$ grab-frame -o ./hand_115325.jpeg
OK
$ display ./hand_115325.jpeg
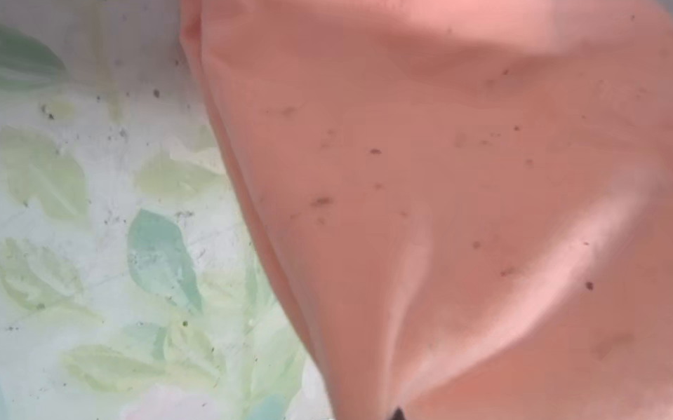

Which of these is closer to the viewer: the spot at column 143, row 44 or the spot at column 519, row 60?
The closer one is the spot at column 143, row 44.
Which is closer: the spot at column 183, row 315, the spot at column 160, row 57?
The spot at column 160, row 57, by the look of it.
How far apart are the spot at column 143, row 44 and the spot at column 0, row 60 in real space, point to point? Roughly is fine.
~4 centimeters
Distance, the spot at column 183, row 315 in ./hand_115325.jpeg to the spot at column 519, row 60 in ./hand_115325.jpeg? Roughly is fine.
My estimate is 18 centimeters.
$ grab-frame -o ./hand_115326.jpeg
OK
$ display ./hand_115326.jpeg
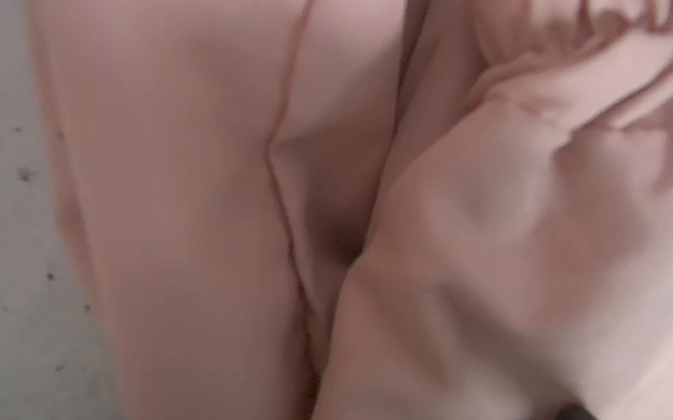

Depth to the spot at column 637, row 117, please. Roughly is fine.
It's 7 centimeters away.
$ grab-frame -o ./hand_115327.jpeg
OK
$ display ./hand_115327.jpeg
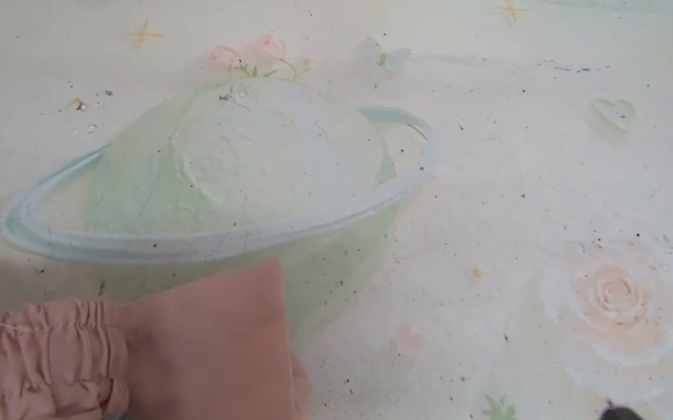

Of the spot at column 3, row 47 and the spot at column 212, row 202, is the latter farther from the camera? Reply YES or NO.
NO
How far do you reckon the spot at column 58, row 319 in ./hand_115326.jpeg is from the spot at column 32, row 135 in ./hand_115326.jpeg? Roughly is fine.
roughly 3 centimeters
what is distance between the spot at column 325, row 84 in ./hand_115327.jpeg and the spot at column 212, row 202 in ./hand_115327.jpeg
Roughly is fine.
Roughly 13 centimeters in a straight line.
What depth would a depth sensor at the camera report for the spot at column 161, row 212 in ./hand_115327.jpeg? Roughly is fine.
The spot at column 161, row 212 in ./hand_115327.jpeg sits about 30 centimeters away.
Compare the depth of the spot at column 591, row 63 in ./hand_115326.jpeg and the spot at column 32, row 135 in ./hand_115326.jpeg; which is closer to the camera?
the spot at column 591, row 63 in ./hand_115326.jpeg
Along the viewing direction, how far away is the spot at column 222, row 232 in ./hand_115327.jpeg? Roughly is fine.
The camera is 30 centimeters from the spot at column 222, row 232 in ./hand_115327.jpeg.
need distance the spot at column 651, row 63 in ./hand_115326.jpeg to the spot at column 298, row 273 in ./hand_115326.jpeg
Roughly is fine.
Somewhere around 7 centimeters.
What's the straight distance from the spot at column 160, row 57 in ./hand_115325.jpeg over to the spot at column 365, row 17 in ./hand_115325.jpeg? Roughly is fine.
~8 centimeters
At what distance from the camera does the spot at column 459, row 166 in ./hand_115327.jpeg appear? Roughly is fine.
It's 33 centimeters away.
